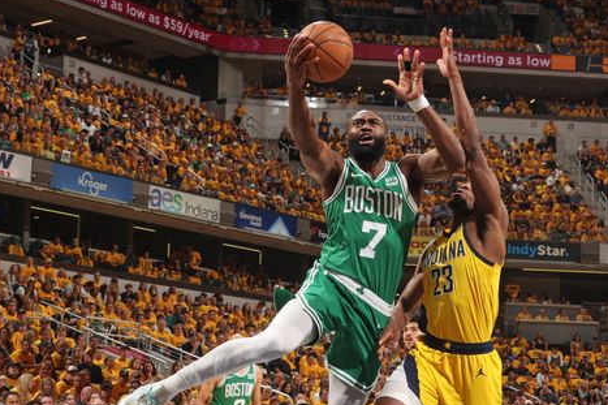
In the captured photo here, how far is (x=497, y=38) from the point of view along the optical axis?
1719 inches

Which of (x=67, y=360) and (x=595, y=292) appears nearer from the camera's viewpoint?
(x=67, y=360)

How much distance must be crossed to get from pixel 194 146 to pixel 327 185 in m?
29.0

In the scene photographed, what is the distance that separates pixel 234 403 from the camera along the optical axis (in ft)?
37.8

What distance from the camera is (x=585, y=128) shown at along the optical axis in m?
43.3

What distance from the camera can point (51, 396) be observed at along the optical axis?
13.8 m

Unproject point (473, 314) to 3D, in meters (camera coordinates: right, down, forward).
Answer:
(1.02, 0.68, 6.93)

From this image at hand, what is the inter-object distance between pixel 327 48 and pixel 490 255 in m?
1.63

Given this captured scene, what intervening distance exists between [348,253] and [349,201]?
0.98 feet

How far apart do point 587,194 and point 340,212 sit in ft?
116

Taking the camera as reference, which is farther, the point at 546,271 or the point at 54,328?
the point at 546,271

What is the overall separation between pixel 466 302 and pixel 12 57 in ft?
91.0

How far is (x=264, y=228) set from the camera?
33.4 metres

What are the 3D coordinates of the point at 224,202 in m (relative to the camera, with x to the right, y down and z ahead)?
(-2.23, 0.00, 32.36)

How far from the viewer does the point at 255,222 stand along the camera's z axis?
1304 inches

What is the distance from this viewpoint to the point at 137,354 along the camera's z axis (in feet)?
70.5

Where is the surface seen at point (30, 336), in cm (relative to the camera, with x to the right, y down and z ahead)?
(-428, 210, 1806)

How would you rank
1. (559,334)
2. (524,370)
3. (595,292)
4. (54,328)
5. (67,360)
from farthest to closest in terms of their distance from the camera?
1. (595,292)
2. (559,334)
3. (524,370)
4. (54,328)
5. (67,360)

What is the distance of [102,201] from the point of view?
96.5ft

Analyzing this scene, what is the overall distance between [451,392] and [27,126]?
77.3 feet

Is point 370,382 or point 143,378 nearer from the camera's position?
point 370,382

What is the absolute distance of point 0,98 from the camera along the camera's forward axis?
28.9 metres

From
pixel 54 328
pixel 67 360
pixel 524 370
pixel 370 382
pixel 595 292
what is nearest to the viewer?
pixel 370 382
